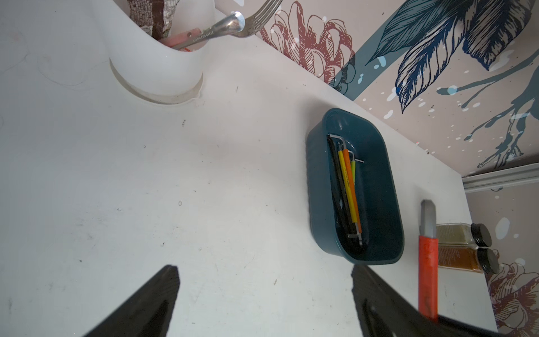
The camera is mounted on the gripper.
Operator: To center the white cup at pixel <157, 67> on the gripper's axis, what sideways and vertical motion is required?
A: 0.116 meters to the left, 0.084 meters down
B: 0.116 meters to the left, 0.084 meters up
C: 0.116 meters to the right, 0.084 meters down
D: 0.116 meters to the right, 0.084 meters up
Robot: B
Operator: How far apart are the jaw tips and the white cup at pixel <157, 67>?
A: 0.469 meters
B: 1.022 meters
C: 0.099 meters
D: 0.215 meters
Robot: D
